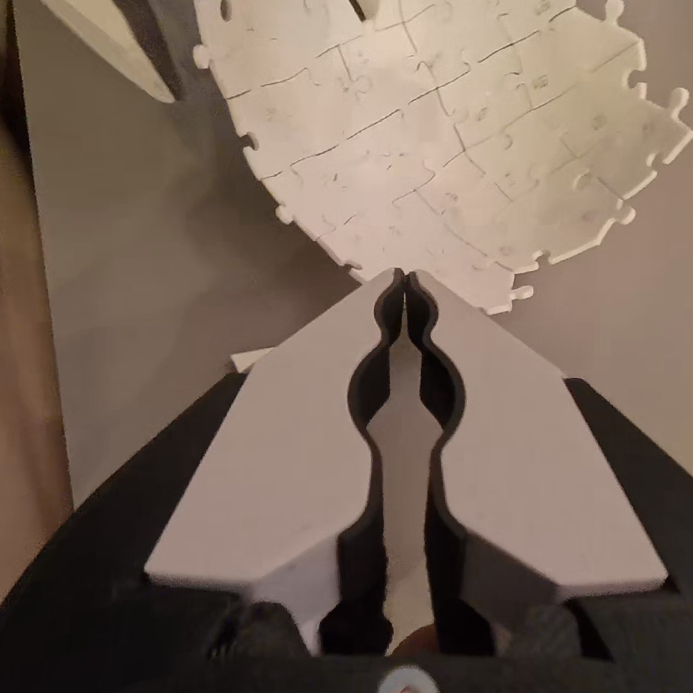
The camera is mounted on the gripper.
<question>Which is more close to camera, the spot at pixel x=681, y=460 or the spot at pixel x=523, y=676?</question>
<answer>spot at pixel x=523, y=676</answer>
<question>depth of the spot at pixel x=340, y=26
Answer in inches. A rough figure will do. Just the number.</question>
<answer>6</answer>
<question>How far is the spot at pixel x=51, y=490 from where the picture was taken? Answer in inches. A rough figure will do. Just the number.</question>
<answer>8</answer>
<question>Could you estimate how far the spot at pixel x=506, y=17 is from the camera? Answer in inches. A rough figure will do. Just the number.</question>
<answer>6</answer>
